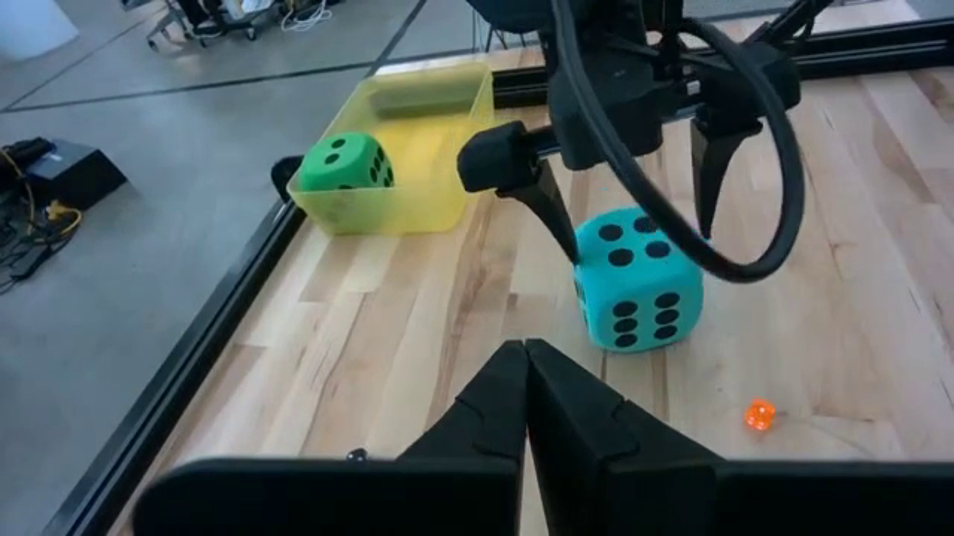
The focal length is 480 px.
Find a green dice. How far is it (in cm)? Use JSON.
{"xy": [346, 163], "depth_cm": 49.2}
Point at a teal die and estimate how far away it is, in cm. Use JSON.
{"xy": [637, 276], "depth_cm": 31.7}
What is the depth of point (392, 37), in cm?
347.4
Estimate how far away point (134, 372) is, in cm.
177.7
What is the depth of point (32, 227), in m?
2.604
